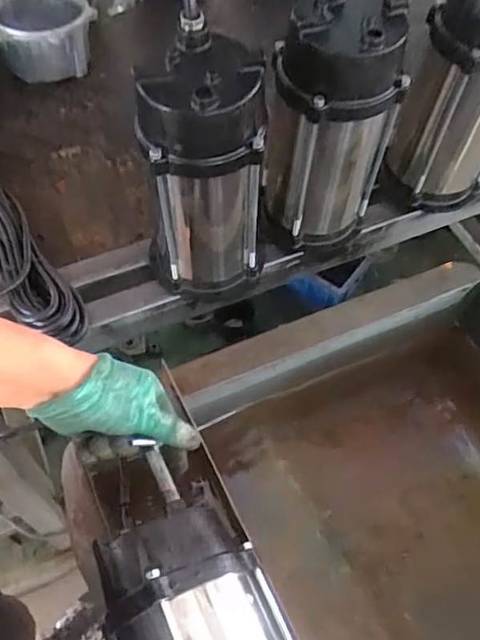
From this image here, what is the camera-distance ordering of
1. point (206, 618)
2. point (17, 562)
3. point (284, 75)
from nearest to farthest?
point (206, 618) < point (284, 75) < point (17, 562)

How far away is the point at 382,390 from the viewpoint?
86.6 cm

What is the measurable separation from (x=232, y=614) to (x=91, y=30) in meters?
0.869

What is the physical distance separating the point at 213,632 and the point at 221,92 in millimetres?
438

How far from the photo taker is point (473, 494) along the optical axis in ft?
2.394

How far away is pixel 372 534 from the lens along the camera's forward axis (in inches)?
30.11

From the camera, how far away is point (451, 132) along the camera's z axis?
72.1 cm

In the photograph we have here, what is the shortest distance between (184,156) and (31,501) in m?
0.701

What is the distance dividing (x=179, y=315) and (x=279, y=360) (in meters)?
0.149

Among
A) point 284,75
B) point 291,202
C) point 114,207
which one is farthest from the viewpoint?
point 114,207

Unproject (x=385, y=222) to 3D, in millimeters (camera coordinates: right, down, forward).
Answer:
(195, -128, 796)

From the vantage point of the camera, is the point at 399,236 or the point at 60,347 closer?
the point at 60,347

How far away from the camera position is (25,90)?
0.920 metres

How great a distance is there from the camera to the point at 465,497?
0.734 meters

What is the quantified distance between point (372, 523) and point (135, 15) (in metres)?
1.009

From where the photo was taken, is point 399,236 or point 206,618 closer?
point 206,618

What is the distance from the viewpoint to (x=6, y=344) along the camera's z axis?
0.418 metres

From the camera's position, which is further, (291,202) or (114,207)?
(114,207)

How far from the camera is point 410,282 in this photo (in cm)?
74.4

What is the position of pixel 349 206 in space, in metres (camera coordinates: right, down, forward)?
(0.132, -0.135, 0.717)

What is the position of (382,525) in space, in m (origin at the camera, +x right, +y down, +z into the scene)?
(0.197, 0.285, 0.765)

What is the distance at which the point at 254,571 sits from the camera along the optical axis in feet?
1.457

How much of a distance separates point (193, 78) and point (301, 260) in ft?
0.983
